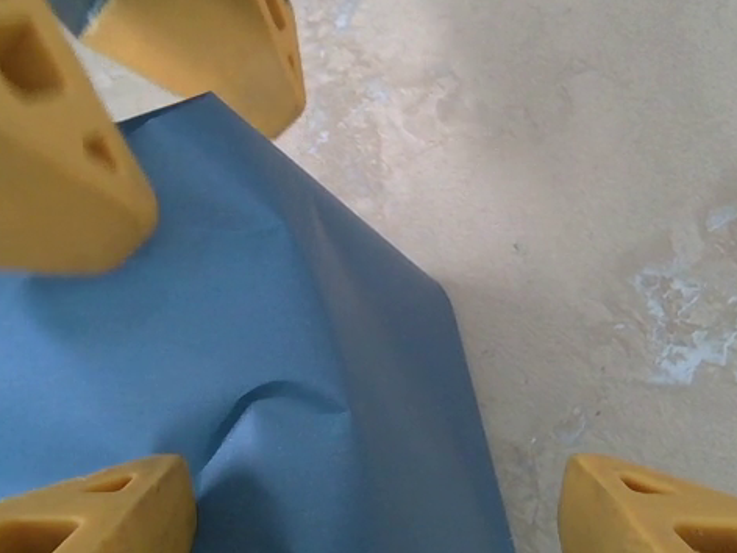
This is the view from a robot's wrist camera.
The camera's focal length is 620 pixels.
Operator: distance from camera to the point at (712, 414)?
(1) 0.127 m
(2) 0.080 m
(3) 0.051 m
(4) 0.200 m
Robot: 4
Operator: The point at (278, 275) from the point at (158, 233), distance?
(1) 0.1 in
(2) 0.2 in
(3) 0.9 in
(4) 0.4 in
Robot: 3
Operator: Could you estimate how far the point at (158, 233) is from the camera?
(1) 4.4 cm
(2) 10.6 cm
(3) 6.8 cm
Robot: 2
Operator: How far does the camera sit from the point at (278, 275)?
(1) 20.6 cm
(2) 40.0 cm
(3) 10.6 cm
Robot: 3
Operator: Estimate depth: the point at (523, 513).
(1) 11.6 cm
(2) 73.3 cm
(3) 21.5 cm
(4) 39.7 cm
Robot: 3
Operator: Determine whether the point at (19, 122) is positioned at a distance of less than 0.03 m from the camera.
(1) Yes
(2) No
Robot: 2
